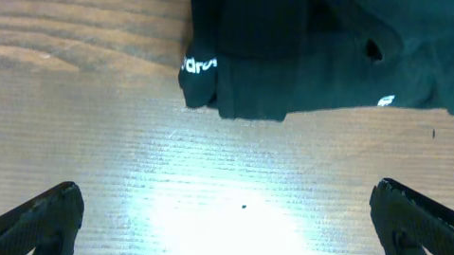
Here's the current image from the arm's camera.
To face the black garment at x=361, y=10 head-on, the hand should translate nine centimetres to the right and three centimetres up.
The distance separating the tiny white logo at x=192, y=66 from the fingertips is twelve centimetres.
The gripper's remaining advance to be level with the black garment at x=361, y=10 is thirteen centimetres.
